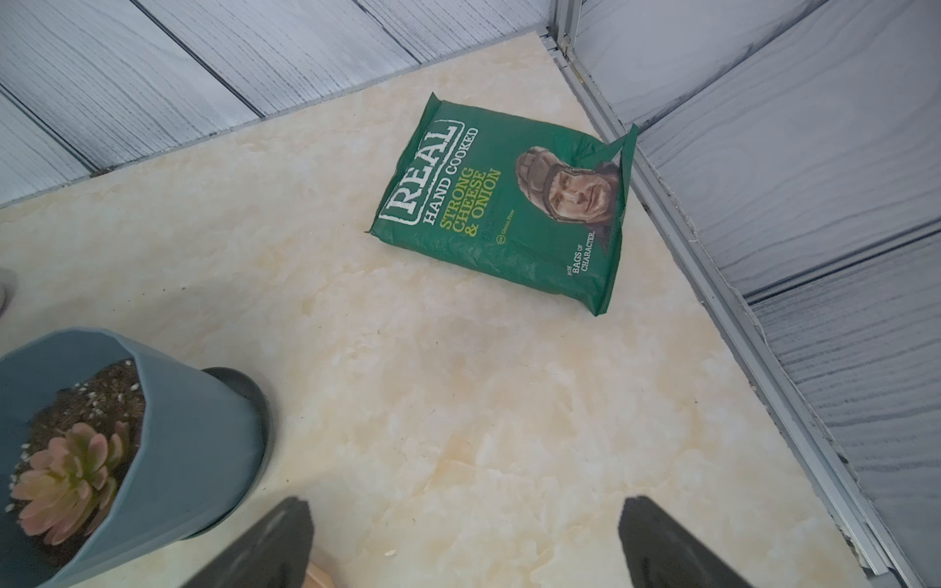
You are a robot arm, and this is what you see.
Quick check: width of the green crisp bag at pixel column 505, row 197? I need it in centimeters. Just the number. 24.0
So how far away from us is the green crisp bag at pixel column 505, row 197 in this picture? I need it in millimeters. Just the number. 325
